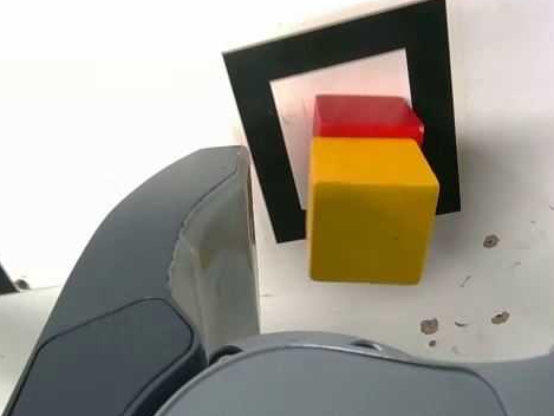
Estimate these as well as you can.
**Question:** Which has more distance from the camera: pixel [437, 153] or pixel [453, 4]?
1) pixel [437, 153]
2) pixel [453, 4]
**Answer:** 1

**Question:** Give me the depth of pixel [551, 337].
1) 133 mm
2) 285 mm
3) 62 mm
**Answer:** 2

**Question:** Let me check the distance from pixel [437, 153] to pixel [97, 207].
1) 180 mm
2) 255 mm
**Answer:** 1

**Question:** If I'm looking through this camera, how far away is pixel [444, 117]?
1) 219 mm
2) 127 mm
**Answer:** 1

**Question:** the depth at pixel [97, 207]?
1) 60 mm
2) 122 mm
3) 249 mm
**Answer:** 3

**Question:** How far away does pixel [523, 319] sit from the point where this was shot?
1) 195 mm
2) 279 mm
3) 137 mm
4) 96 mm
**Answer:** 2

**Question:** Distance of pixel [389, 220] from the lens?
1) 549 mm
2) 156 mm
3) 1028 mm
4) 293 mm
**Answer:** 2

